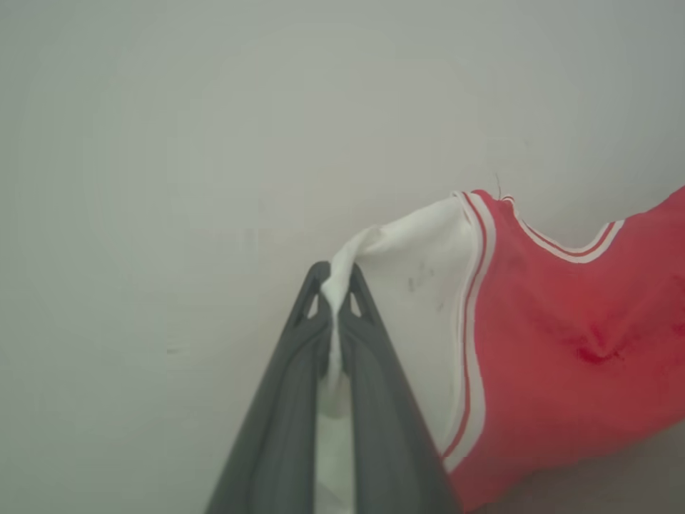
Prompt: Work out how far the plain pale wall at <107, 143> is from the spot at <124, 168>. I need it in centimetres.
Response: Approximately 1.9 cm

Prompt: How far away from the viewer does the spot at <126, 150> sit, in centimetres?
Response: Approximately 23.0 cm

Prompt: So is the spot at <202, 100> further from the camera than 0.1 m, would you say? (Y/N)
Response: Y

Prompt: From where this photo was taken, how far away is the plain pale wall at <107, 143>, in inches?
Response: Approximately 8.9 in

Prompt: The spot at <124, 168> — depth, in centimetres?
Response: Approximately 23.0 cm

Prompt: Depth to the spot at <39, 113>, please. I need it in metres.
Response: Approximately 0.215 m

